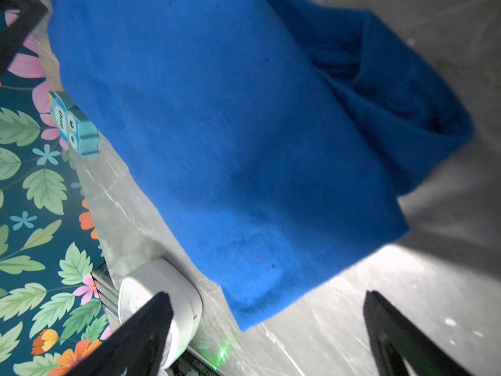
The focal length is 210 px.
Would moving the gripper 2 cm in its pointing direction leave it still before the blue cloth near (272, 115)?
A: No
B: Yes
B

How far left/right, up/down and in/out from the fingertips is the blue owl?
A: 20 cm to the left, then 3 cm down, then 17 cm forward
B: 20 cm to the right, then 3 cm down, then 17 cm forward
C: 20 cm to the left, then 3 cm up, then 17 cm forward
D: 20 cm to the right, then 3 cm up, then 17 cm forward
C

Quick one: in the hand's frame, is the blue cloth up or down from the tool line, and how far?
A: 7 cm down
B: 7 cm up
B

